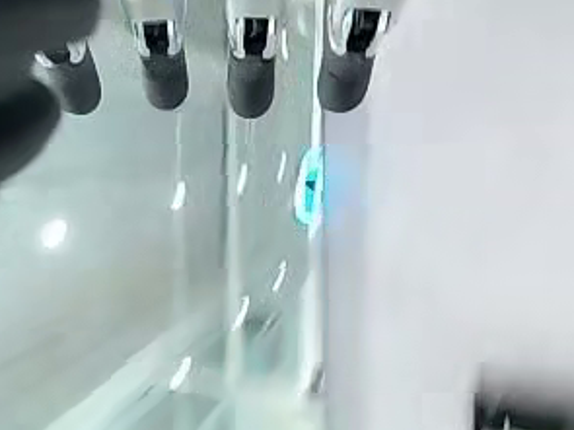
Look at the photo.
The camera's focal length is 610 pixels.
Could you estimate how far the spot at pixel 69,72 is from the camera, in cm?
That's 17.1 cm.

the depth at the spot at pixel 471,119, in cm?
Approximately 49.4 cm.

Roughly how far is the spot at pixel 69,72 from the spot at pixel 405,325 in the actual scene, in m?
It's about 0.419 m.

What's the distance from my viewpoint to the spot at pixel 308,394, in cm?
It's 57.0 cm away.

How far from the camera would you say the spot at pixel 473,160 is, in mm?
Close to 498 mm.

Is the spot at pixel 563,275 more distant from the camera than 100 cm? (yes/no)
No

